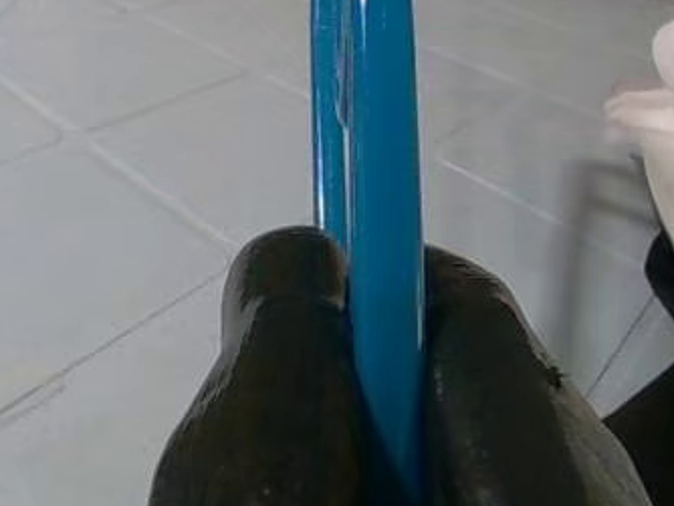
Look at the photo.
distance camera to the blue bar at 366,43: 3 in
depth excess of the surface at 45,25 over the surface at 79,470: 10 in
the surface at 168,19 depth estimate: 18 in
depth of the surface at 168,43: 17 in
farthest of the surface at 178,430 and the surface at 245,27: the surface at 245,27
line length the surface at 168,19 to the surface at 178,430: 17 in
